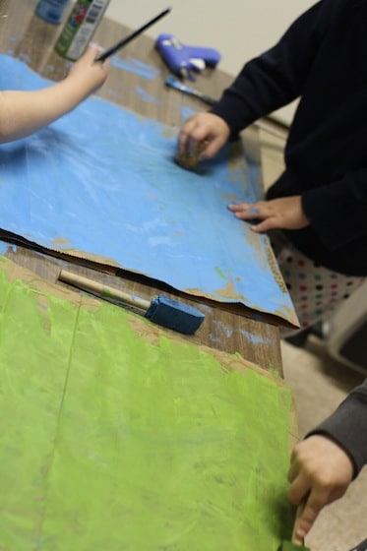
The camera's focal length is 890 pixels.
**Compute the depth of the wooden brush handle at (102, 289) in camera coordinates. In centimeters, please. Roughly is fine.**
93 cm

**Depth of the paint brush at (151, 309) from the viewer? In centimeters, please. Roughly is fine.**
94 cm

**Judging from the image, how far is the spot at (272, 154) from the paint brush at (151, 309)? In centimeters, please. Roughly is fine.**
69 cm

**Where along the depth axis is the spot at (4, 291), counting from the camera? In centimeters, please. Roughly is fine.**
87 cm

**How far from the camera would you say the spot at (43, 203) is? In centimeters, please. Roughly is fine.**
99 cm

